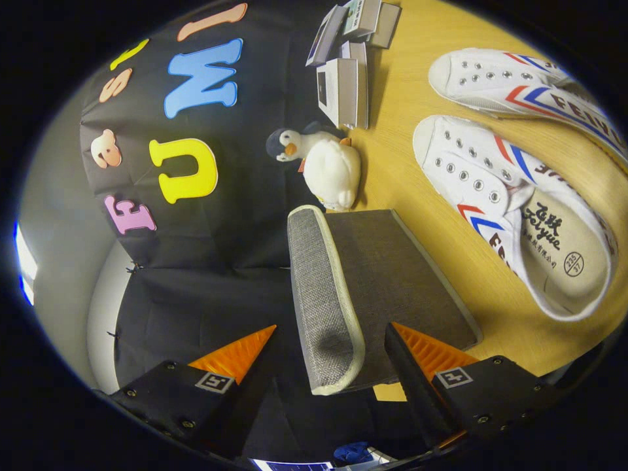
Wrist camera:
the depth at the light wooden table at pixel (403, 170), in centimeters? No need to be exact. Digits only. 31
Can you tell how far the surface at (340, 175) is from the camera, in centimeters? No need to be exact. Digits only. 43
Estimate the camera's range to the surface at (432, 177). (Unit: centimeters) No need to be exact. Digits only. 17
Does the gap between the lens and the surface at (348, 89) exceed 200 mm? Yes.
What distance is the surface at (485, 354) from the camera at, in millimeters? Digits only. 150
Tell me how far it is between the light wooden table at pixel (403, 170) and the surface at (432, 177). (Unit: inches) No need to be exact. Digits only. 6
